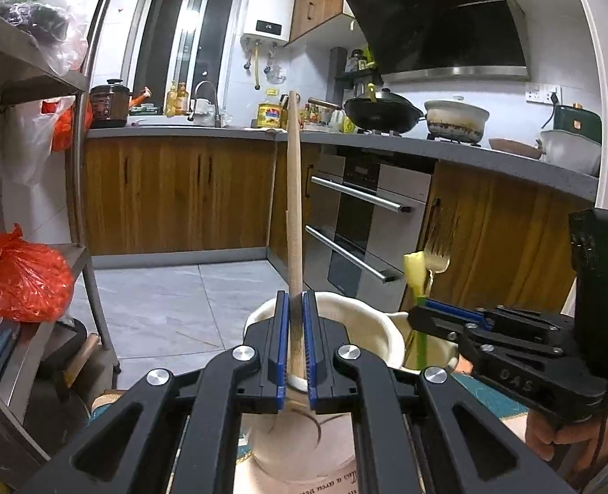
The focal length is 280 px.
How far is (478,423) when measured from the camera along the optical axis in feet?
0.162

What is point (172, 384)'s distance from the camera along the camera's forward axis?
65mm

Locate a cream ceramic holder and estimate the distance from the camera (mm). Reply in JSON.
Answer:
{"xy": [355, 311], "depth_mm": 167}

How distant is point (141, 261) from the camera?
54.00 inches

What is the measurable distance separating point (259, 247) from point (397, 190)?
1.099 meters

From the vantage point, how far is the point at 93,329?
85.4cm

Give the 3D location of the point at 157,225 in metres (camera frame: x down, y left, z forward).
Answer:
(-0.109, 0.798, 1.347)

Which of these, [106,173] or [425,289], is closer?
[425,289]

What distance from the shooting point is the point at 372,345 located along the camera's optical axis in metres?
0.158

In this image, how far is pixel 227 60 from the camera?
1.696 m

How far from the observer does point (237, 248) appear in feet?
5.341

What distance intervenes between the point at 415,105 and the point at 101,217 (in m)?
1.806

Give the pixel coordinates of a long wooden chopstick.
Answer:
(295, 209)

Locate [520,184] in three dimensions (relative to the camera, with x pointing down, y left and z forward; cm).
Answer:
(-12.0, -44.4, 42.0)

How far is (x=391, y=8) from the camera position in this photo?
904 millimetres

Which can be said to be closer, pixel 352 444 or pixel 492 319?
pixel 352 444

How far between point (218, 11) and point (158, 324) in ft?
7.400

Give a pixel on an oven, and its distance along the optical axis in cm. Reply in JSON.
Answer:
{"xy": [364, 218], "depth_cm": 89.3}

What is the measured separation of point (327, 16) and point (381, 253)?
142.3 centimetres

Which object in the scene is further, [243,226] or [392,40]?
[243,226]
